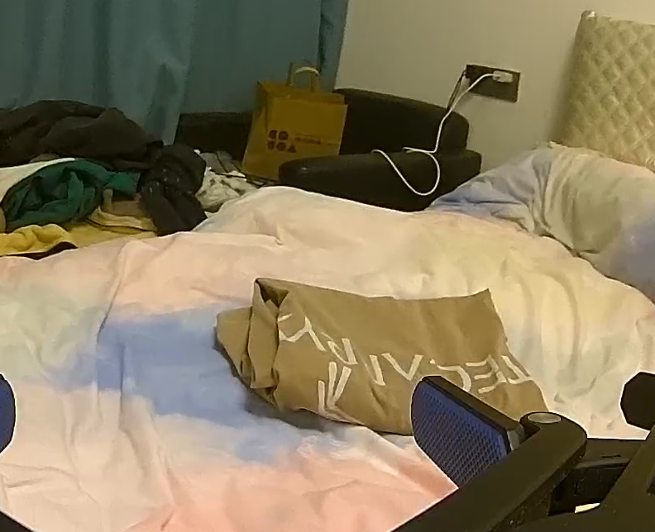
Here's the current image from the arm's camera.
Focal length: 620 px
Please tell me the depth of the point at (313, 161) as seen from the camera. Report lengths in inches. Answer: 54.0
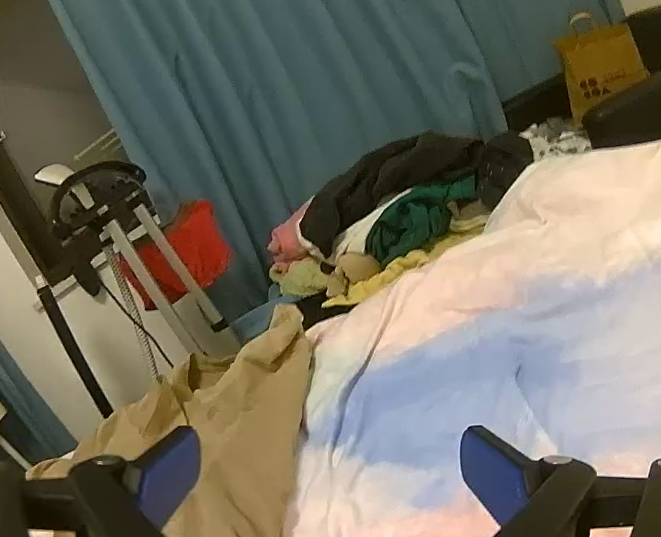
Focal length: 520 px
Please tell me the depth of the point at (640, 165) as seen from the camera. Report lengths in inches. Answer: 21.2
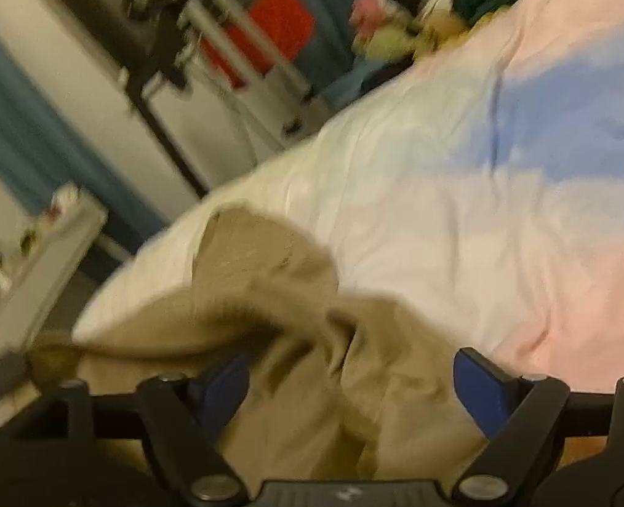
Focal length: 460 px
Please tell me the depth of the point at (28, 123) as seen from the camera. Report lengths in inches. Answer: 63.8
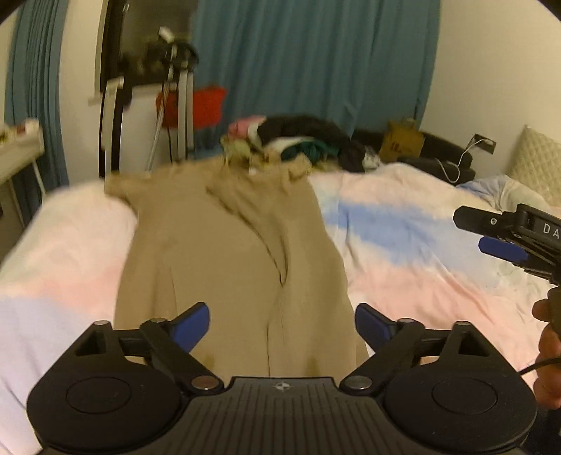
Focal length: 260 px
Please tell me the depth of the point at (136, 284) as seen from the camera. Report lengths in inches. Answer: 12.1
